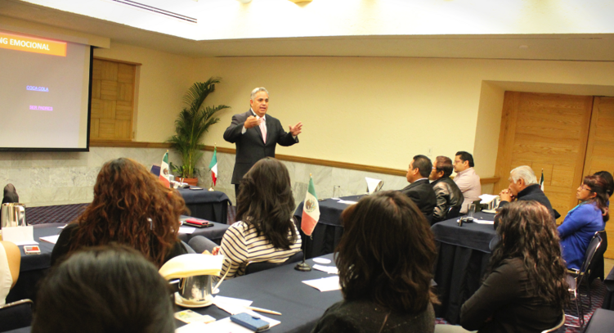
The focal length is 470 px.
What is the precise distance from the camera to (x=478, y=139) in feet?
21.6

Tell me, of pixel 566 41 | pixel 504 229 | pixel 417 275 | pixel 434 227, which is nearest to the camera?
pixel 417 275

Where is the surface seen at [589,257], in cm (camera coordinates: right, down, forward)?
(224, 72, 374)

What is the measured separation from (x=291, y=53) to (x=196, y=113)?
2.46 m

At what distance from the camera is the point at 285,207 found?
246 cm

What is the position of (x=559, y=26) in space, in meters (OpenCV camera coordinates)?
(2.51, -1.39, 4.67)

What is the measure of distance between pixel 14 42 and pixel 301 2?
415 cm

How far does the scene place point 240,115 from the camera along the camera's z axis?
5.13m

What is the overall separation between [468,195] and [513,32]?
189 centimetres

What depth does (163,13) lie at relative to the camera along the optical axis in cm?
706

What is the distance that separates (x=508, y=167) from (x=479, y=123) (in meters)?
1.15

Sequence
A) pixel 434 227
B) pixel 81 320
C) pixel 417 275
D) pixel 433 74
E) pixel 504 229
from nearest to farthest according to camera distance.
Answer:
pixel 81 320 < pixel 417 275 < pixel 504 229 < pixel 434 227 < pixel 433 74

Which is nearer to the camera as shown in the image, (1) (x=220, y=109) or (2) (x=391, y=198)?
(2) (x=391, y=198)

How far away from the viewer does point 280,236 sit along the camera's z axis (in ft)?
8.10

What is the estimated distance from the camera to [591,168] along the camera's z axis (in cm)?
659

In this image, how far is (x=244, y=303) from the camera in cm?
189

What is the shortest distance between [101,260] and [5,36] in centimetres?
743

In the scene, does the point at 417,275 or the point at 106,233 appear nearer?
the point at 417,275

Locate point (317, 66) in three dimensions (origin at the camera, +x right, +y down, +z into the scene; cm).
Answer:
(18, -167, 791)

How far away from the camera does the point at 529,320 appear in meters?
2.05

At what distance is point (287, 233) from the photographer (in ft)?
8.26

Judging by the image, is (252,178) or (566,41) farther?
(566,41)

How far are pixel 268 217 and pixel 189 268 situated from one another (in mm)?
721
